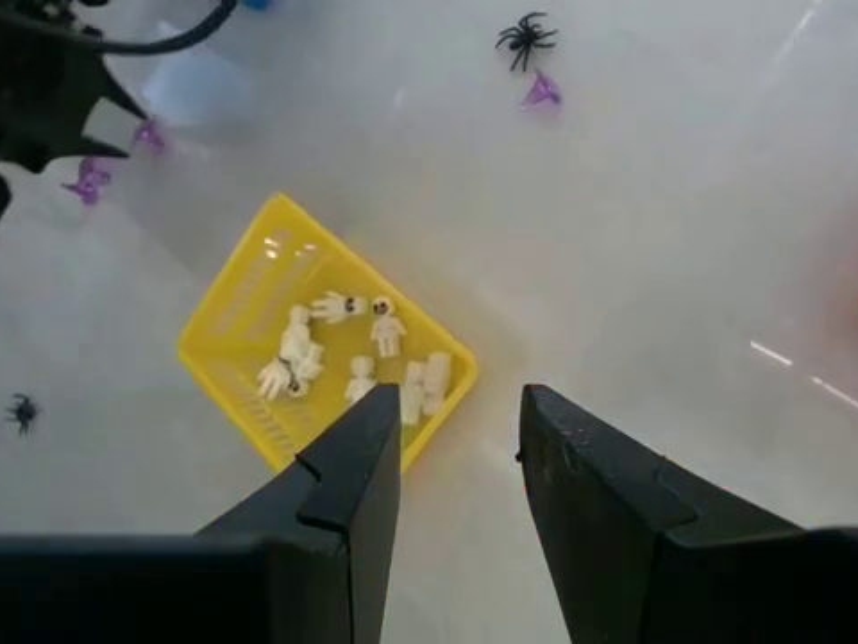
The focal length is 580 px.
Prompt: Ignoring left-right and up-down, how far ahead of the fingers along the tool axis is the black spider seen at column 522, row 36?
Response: 26.6 centimeters

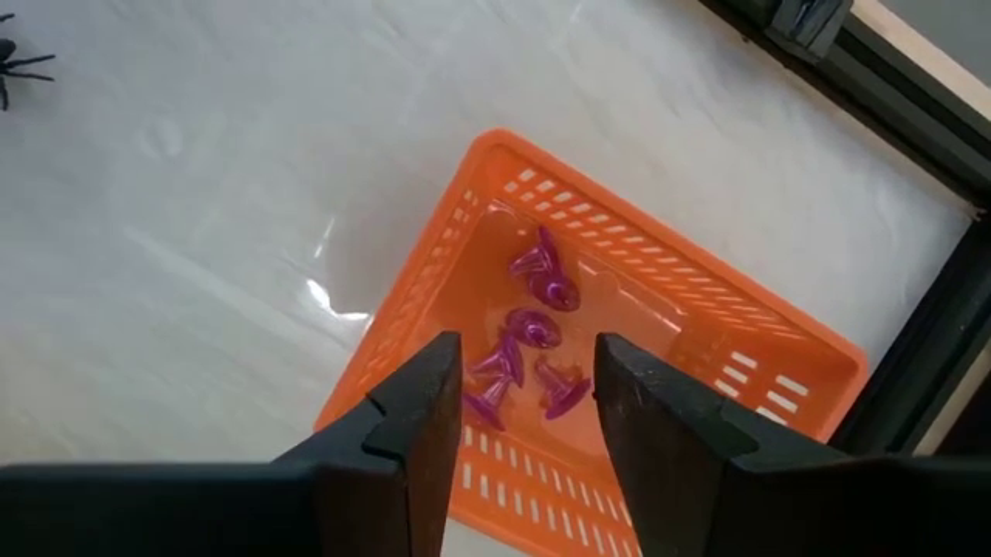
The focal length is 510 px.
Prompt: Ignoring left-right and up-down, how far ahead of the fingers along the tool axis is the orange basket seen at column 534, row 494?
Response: 5.3 centimeters

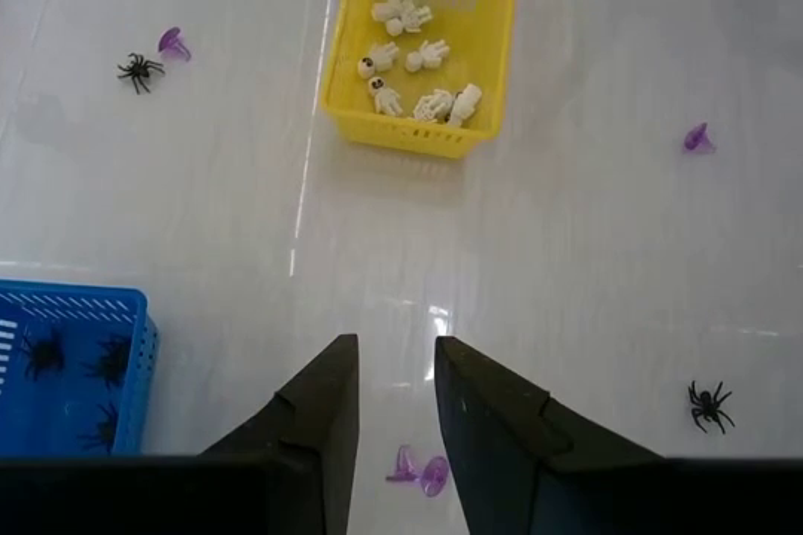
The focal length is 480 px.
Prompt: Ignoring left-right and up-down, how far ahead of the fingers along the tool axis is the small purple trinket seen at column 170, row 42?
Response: 30.8 centimeters

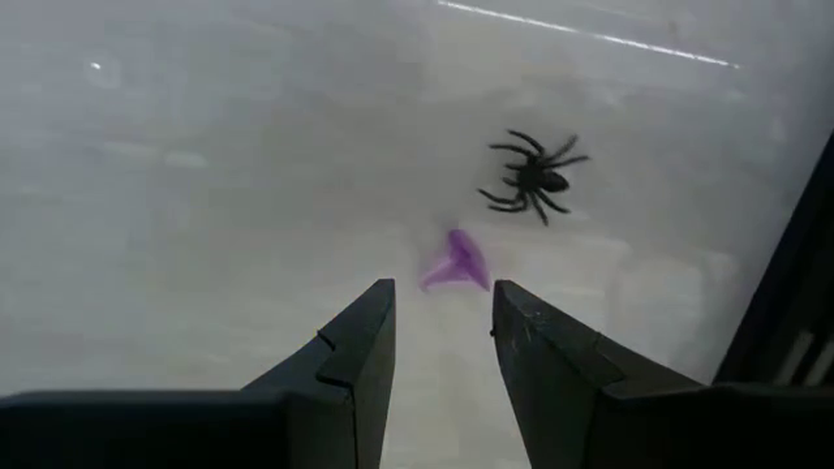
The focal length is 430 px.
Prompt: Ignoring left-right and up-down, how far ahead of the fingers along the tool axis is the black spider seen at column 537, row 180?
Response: 3.2 centimeters

